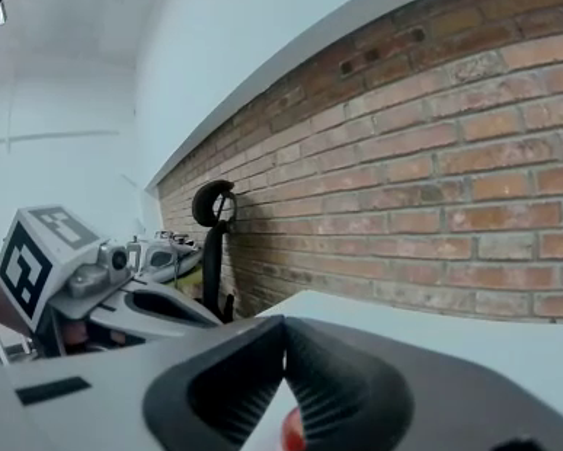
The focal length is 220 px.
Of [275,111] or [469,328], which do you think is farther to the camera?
[275,111]

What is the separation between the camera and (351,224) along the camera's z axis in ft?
1.810

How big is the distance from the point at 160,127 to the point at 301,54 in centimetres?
117.5

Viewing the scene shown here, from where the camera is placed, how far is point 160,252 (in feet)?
3.261

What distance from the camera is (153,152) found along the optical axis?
1475mm

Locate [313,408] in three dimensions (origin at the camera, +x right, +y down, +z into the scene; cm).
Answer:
(1.3, 8.2, 8.3)

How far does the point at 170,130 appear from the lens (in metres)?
1.102

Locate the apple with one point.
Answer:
(293, 431)

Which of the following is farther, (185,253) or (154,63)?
(154,63)

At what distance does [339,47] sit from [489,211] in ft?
1.728

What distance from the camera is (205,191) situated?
2.234ft

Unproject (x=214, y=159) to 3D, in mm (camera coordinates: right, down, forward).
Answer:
(-339, -329, 1058)

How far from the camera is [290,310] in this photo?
59.5cm

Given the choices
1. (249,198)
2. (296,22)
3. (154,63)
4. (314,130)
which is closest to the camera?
(296,22)

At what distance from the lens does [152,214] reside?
212.4 cm

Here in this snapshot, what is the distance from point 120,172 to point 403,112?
2530mm

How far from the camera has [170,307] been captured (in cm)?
18.5

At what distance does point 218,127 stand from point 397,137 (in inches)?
32.91
